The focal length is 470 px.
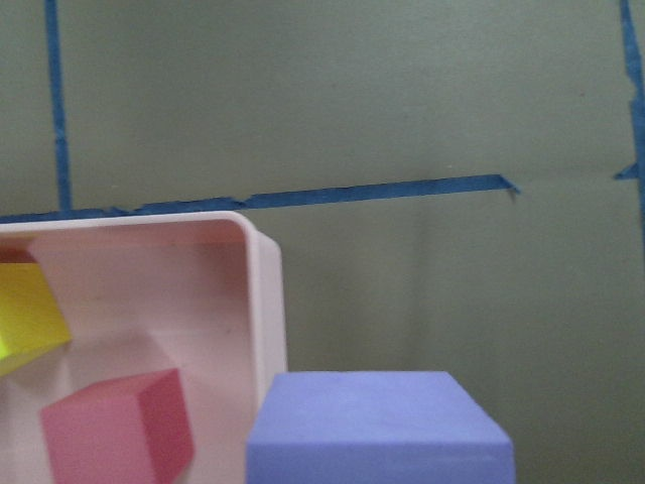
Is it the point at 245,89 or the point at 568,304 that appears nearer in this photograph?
the point at 568,304

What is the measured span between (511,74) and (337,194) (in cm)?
14.0

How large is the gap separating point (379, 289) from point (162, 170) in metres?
0.175

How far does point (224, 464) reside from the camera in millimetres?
321

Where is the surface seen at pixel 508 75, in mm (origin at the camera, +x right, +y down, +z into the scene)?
(122, -109, 308)

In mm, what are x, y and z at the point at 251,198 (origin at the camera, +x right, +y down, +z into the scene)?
(-51, -30, 325)

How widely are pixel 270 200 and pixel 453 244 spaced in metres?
0.127

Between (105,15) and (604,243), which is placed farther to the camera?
(105,15)

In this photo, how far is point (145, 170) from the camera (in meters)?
0.334

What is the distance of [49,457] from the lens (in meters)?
0.270

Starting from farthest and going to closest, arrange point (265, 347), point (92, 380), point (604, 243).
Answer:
point (92, 380)
point (604, 243)
point (265, 347)

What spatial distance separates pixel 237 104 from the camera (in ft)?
1.076

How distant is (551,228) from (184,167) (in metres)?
0.252

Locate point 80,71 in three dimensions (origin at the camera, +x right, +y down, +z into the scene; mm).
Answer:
(-179, -124, 341)

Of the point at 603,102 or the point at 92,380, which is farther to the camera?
the point at 92,380

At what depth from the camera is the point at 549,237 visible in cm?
30.3

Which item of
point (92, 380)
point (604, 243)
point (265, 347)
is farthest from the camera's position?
point (92, 380)

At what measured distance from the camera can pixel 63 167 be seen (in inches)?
13.43

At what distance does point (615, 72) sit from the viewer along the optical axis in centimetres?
30.1

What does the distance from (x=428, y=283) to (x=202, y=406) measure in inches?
7.00

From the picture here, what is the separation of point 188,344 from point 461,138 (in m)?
0.234

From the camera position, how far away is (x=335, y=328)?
1.039 ft

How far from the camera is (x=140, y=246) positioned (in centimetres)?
33.3
